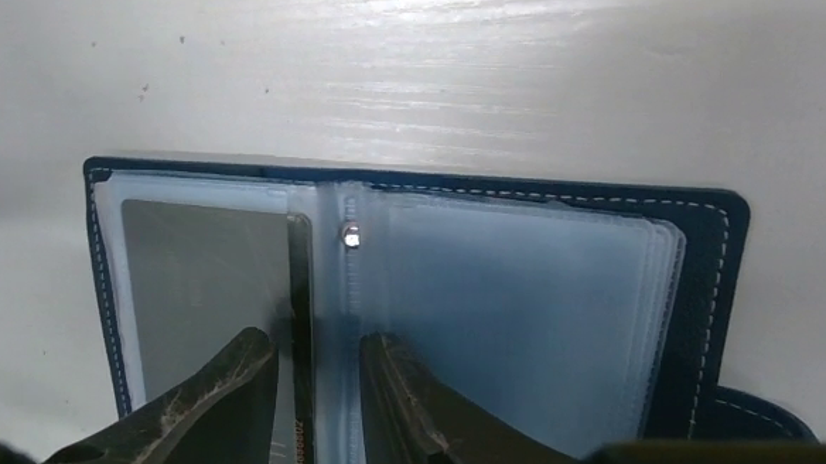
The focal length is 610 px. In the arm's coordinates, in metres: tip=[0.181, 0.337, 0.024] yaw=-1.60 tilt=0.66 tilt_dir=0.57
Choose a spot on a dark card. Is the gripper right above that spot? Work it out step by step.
Dark card: pixel (198, 270)
Going straight down, the gripper lands at: (325, 334)
Error right in the image ≈ -0.038 m
Error up in the image ≈ 0.011 m
Image right, in the arm's axes = (cos(yaw), sin(yaw)) = (cos(-1.60), sin(-1.60)) = (-0.029, -1.000)
Image up, in the arm's axes = (-sin(yaw), cos(yaw)) = (1.000, -0.029)
Move = error right × image right + error up × image up = -0.038 × (-0.029, -1.000) + 0.011 × (1.000, -0.029) = (0.012, 0.038) m
Target = tip + move = (0.181, 0.337) + (0.012, 0.038) = (0.193, 0.375) m
Distance to move = √(0.012² + 0.038²) = 0.040 m
Lined up (within 0.02 m)? 0.040 ≥ 0.02, so no
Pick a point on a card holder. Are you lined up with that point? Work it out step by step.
Card holder: pixel (526, 286)
Going straight down, the gripper lands at: (325, 334)
Error right in the image ≈ 0.045 m
Error up in the image ≈ 0.019 m
Image right, in the arm's axes = (cos(yaw), sin(yaw)) = (cos(-1.60), sin(-1.60)) = (-0.029, -1.000)
Image up, in the arm's axes = (-sin(yaw), cos(yaw)) = (1.000, -0.029)
Move = error right × image right + error up × image up = 0.045 × (-0.029, -1.000) + 0.019 × (1.000, -0.029) = (0.018, -0.046) m
Target = tip + move = (0.181, 0.337) + (0.018, -0.046) = (0.199, 0.291) m
Distance to move = √(0.018² + (-0.046)²) = 0.049 m
Lined up (within 0.02 m)? 0.049 ≥ 0.02, so no
